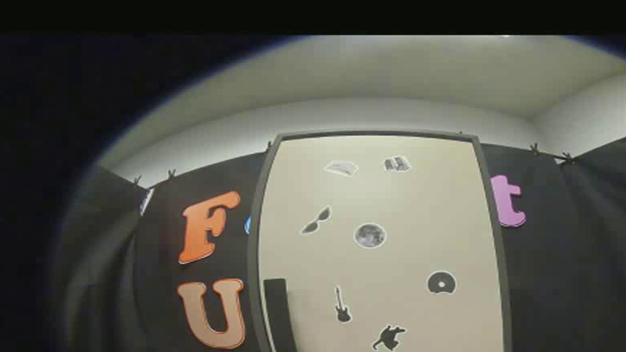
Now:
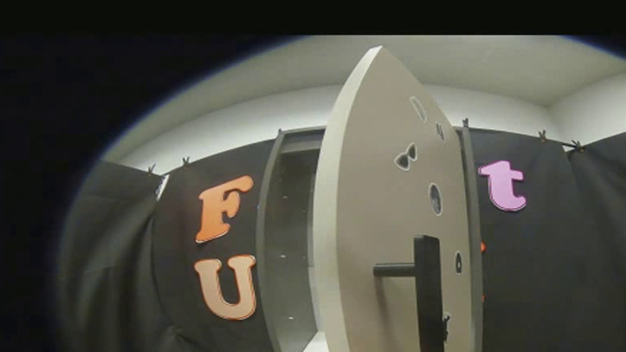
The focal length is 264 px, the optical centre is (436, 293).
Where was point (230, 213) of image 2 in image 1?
[215, 232]
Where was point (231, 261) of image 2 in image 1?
[217, 285]
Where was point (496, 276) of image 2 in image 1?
hidden
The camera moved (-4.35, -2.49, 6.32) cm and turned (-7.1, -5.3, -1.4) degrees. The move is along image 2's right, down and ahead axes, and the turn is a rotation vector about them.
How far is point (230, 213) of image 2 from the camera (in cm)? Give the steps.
In image 1: (215, 232)
Lens distortion: too large to triangulate
Estimated depth ~ 64.0 cm
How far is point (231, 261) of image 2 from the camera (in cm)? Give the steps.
In image 1: (217, 285)
Lens distortion: too large to triangulate
Estimated depth ~ 67.2 cm
